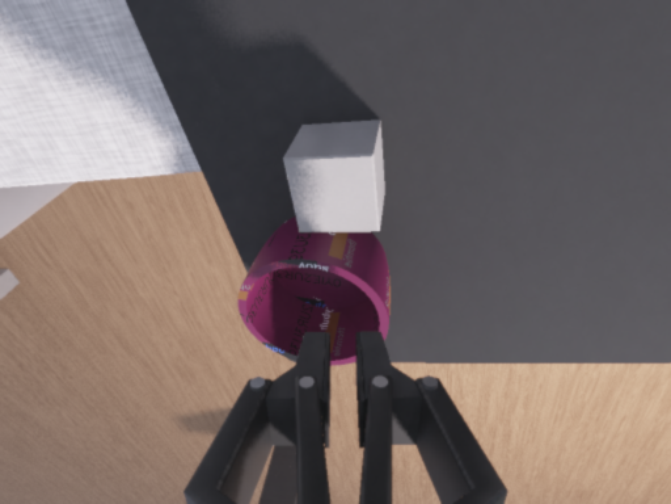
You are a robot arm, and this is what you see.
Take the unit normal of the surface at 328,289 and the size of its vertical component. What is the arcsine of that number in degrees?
Around 90 deg.
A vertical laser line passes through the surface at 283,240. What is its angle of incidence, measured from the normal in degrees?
Around 87 deg.
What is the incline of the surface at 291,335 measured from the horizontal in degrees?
Around 89 deg.
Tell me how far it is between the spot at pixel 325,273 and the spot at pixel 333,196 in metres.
Around 0.07 m.
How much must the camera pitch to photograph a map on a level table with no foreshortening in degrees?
Around 40 deg.
